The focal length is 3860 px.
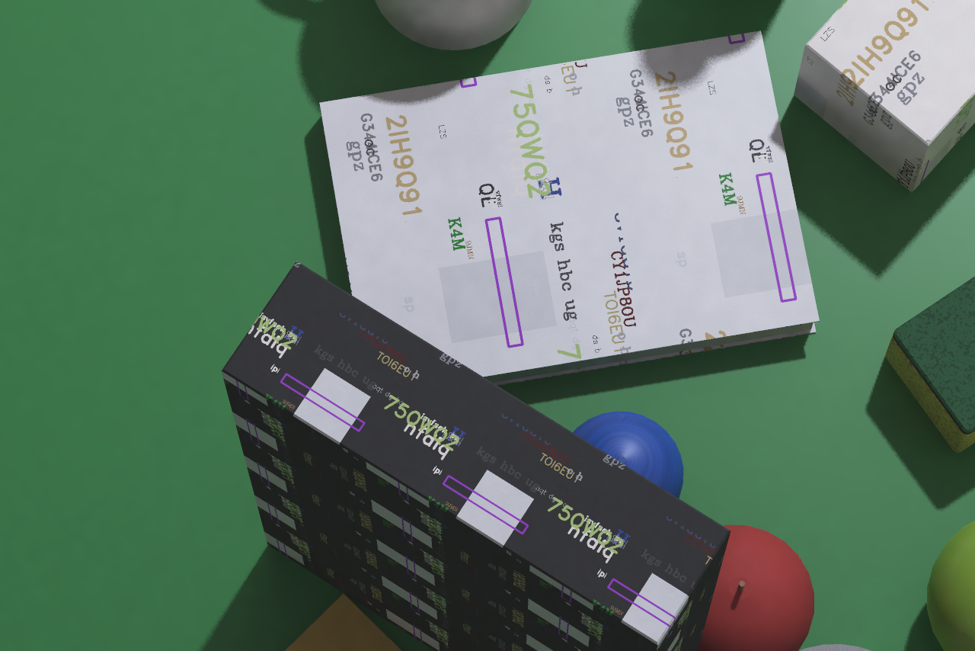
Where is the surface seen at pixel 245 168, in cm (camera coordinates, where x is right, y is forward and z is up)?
(-11.2, 179.1, 7.3)

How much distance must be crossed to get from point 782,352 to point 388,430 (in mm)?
371

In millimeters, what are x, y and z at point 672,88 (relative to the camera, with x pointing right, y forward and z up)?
(86, 1780, 109)

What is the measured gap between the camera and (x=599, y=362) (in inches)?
69.31

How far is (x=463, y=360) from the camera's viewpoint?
174.6 centimetres

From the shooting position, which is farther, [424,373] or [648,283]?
[648,283]

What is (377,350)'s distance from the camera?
1.447 m

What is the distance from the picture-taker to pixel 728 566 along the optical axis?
66.03 inches

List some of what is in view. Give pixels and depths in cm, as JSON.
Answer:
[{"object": "box", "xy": [454, 492], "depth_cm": 143.3}]

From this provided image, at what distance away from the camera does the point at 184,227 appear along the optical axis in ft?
5.852

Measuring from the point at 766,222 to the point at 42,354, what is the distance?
0.337 metres

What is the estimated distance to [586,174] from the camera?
1.769 meters

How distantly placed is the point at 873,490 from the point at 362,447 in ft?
1.260

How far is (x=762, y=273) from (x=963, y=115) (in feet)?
0.380

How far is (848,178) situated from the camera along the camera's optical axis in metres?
1.789

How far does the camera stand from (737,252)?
175.9cm

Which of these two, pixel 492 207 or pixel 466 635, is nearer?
pixel 466 635

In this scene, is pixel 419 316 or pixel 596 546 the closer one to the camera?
pixel 596 546
